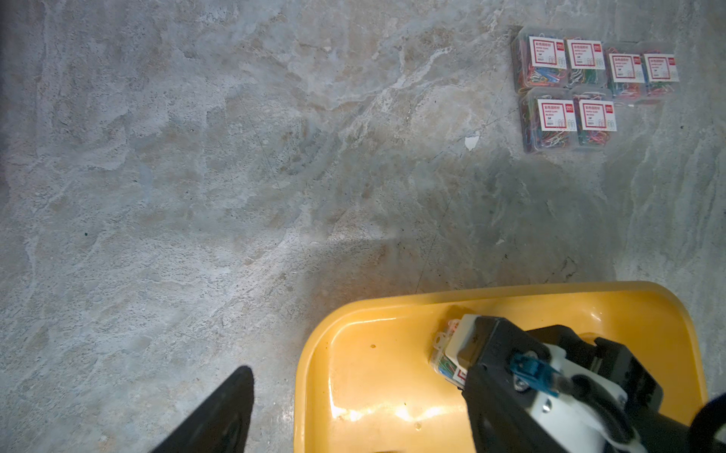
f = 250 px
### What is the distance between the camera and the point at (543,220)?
Approx. 29.2 centimeters

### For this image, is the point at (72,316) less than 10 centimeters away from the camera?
No

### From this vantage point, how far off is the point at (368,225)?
Approx. 26.4 centimeters

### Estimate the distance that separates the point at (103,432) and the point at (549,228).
Approx. 46.5 centimeters

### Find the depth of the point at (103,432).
Approx. 20.9 centimeters

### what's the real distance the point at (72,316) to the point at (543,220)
Approx. 46.9 centimeters

